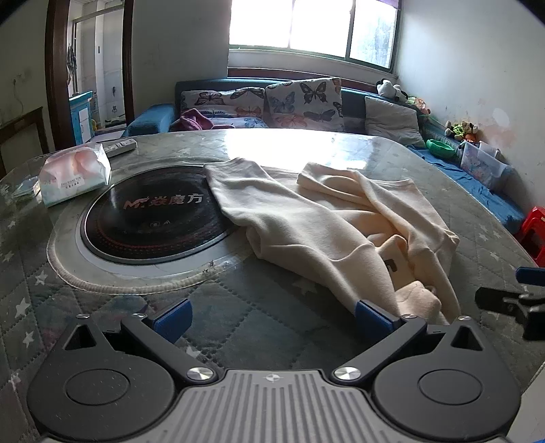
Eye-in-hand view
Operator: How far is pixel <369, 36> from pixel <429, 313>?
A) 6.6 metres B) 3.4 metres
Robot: B)
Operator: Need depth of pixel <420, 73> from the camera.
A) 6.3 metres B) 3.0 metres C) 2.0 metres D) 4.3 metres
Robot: C)
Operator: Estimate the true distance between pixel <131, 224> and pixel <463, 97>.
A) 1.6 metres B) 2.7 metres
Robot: B)
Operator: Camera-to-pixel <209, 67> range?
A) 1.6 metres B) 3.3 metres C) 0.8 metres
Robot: A)
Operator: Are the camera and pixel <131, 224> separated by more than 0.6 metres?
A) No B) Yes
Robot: A)
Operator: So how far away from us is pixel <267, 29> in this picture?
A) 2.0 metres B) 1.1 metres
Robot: A)
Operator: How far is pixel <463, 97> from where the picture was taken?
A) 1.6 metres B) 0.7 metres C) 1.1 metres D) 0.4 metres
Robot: A)
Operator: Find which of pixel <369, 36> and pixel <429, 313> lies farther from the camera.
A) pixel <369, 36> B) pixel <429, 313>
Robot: A)
